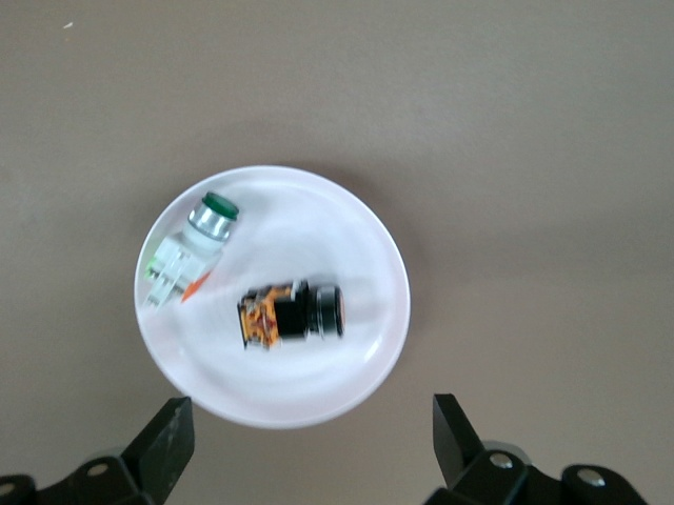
Q1. distance the surface at <379, 47> and the surface at <133, 281>
Measure in centimeters.
A1. 23.0

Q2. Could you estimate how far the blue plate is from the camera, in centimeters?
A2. Blue plate not visible.

Q3. depth of the surface at <642, 29>
Measure in centimeters.
A3. 24.4

Q4. Locate the green-and-silver component and estimate the distance from the camera (centimeters).
A4. <191, 250>, 25.1 centimetres

